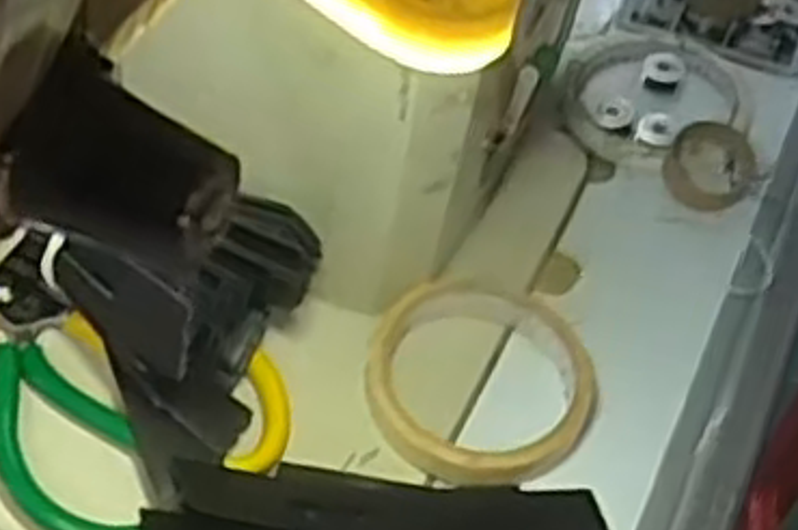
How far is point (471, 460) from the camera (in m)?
0.511
